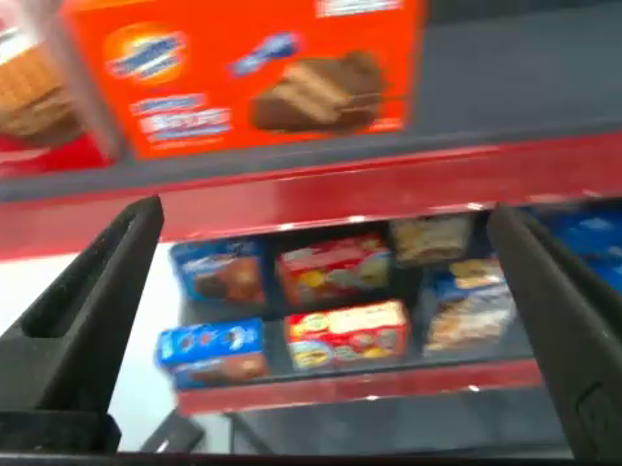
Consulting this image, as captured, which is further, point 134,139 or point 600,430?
point 134,139

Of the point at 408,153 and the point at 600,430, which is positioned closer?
the point at 600,430

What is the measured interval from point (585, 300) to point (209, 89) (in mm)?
233

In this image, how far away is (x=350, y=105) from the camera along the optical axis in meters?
0.28

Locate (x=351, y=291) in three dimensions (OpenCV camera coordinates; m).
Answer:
(0.065, 0.094, 0.683)

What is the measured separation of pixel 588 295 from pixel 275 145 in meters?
0.23

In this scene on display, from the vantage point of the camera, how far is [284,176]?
28.9cm

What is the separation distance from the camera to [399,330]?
0.57m

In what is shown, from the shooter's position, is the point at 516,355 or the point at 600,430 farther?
the point at 516,355

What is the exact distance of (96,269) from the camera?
9.6 centimetres

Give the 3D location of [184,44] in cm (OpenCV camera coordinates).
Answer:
(-7.2, -10.7, 23.6)

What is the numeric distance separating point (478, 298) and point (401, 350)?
0.14m

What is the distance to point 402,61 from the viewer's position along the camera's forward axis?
0.26m

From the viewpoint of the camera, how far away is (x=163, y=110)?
27.1 cm

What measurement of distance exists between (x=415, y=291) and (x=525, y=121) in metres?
0.41

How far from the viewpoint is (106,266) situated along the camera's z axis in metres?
0.10

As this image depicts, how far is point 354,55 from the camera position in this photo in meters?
0.25
